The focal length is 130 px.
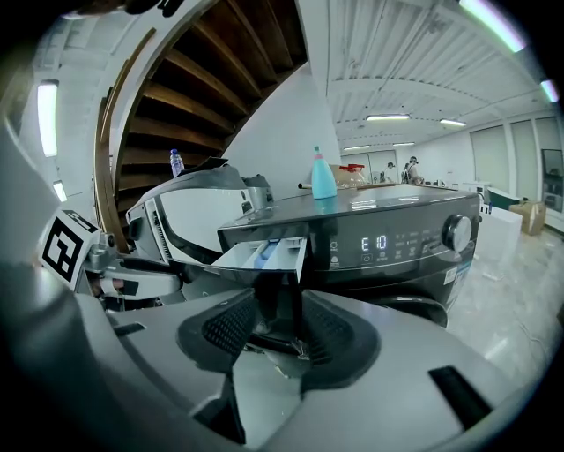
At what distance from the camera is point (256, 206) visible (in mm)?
1148

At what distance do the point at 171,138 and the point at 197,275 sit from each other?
143.4 cm

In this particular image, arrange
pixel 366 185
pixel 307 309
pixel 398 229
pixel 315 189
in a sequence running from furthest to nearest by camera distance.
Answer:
1. pixel 366 185
2. pixel 315 189
3. pixel 398 229
4. pixel 307 309

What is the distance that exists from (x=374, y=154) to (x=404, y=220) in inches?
248.26

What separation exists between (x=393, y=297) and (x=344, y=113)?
393.8 cm

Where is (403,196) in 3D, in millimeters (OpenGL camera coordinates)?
(252, 58, -217)

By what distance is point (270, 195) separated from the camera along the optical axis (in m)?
1.420

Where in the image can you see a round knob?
(456, 230)

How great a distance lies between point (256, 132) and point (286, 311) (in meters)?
1.831

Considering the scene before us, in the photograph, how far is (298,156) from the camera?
4.916 ft

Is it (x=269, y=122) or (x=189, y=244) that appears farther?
(x=269, y=122)

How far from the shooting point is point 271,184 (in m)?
1.639

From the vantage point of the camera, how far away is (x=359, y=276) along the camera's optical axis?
0.199 meters

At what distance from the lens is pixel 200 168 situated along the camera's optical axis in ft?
1.922

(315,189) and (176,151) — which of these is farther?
(176,151)

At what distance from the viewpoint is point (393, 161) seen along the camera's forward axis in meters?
4.355

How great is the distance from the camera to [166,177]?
3.992 ft

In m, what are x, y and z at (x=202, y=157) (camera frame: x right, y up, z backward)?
(-1.031, 0.875, -1.492)
